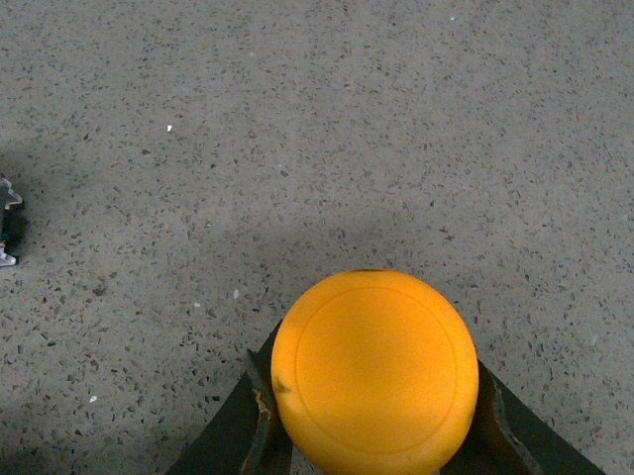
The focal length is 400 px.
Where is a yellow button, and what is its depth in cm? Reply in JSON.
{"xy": [374, 363], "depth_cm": 7.1}
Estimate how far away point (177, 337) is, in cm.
14.7
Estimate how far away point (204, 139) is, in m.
0.183
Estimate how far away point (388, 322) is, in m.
0.074
